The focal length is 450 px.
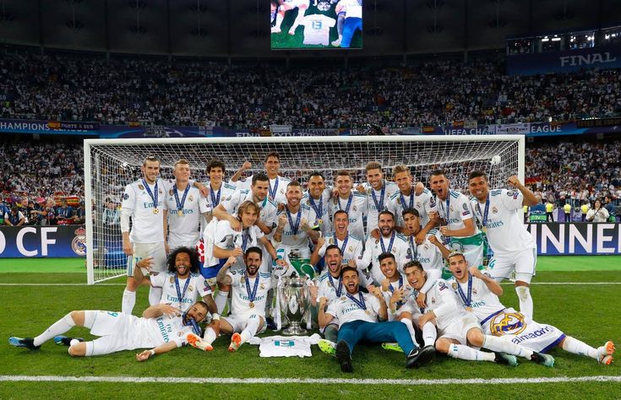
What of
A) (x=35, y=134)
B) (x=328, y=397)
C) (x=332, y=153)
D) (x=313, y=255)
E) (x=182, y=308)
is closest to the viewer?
(x=328, y=397)

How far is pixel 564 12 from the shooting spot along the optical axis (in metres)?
27.7

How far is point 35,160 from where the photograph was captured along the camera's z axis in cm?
2394

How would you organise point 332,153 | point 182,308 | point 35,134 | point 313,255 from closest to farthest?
point 182,308
point 313,255
point 332,153
point 35,134

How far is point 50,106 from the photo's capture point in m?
25.4

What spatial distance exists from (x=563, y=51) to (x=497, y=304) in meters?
28.3

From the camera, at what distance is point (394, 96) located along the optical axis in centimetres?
2906

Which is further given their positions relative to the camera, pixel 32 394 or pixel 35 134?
pixel 35 134

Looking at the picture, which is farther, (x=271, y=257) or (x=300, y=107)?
(x=300, y=107)

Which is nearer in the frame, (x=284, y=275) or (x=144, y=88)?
(x=284, y=275)

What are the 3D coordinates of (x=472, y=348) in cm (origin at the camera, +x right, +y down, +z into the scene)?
(148, 136, 411)

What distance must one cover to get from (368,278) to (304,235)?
3.31ft

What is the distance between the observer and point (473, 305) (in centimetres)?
455

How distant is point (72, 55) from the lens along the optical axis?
28406mm

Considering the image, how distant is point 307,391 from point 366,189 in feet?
10.6

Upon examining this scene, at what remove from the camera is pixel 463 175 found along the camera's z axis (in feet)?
41.3

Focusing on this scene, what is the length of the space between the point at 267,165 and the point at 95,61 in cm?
2740

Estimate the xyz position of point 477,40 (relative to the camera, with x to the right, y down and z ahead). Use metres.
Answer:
(10.87, -10.35, 29.16)

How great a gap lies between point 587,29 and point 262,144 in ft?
89.0

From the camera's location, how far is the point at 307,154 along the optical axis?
9250 mm

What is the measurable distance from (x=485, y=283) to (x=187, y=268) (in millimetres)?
3107

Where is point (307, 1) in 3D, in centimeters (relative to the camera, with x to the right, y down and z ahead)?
(-14, -1084, 2445)

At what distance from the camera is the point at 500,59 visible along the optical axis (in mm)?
29531
